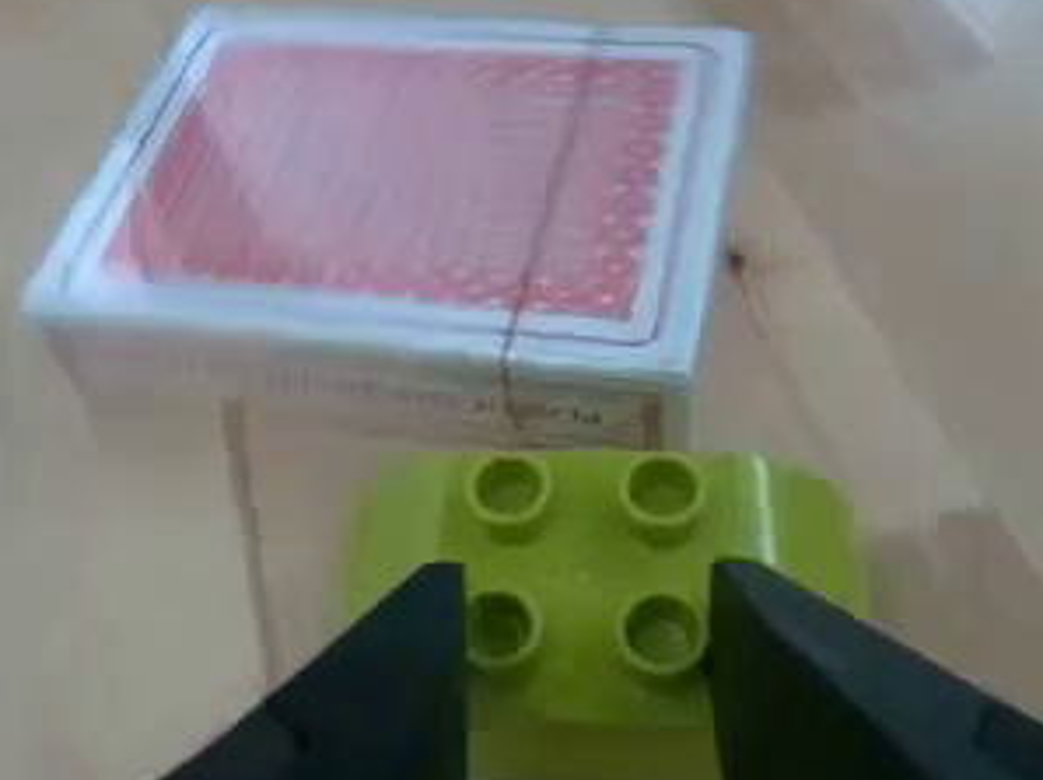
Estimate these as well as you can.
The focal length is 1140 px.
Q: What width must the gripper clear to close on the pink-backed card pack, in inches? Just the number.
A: 3.6
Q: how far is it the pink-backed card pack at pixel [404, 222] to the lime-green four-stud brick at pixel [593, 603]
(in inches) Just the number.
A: 2.6
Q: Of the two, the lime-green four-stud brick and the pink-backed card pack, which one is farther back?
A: pink-backed card pack
